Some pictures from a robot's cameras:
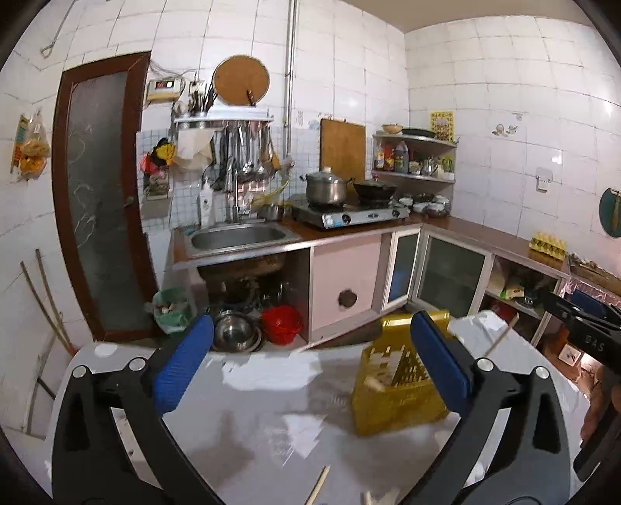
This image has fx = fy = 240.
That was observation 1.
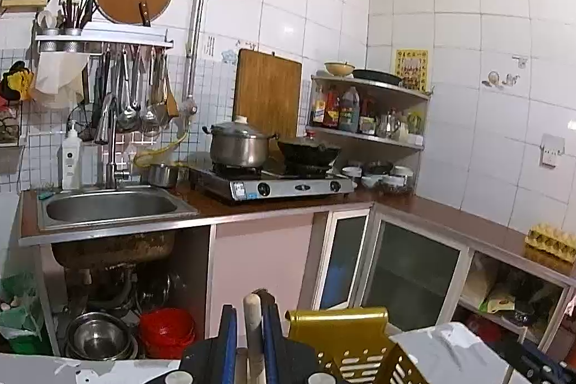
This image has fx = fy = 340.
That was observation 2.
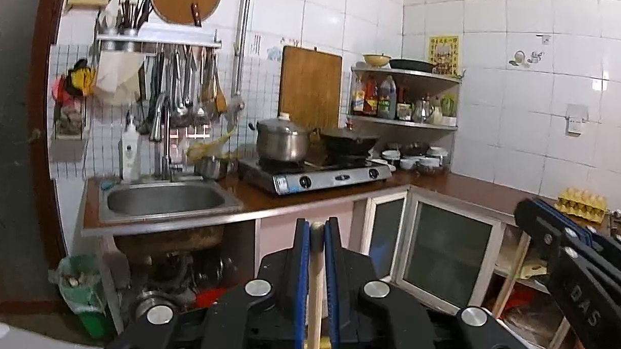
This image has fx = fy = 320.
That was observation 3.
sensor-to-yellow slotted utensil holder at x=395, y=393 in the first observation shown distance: 0.22 m
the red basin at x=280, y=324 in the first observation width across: 0.23 m
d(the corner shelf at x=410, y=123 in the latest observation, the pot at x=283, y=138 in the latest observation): 0.91 m
